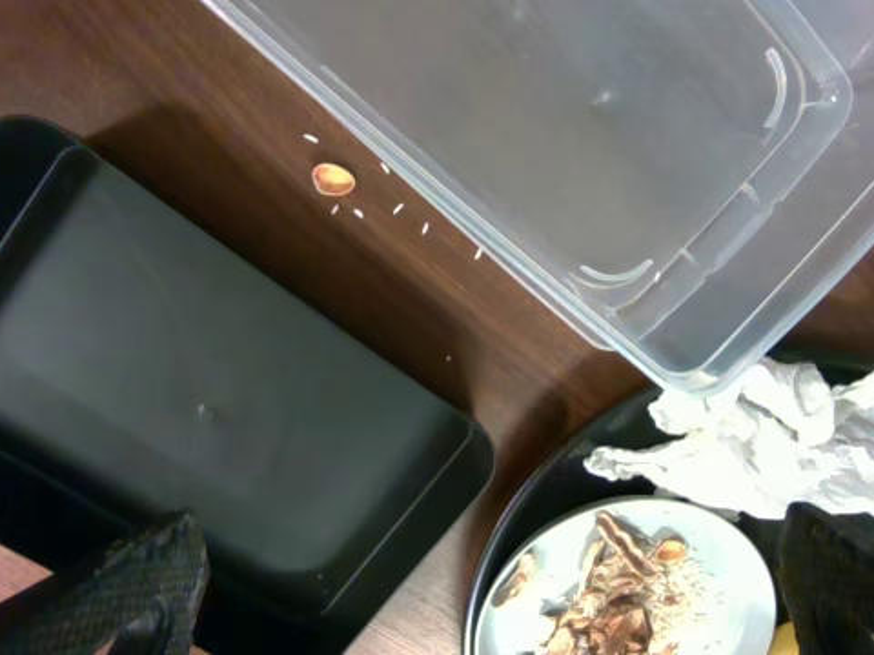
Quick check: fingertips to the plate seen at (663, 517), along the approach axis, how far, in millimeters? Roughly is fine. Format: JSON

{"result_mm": 195}

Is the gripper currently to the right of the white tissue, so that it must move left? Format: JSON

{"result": false}

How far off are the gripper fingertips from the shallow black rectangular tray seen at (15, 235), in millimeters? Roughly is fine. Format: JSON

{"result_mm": 314}

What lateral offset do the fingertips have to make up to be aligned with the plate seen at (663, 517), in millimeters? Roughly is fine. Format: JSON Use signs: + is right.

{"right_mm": 99}

